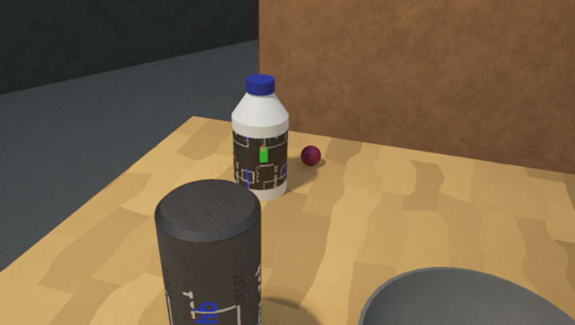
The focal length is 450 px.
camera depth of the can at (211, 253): 255 millimeters
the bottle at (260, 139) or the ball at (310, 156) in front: the bottle
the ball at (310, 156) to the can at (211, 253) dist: 311 millimeters
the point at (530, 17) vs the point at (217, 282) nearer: the point at (217, 282)
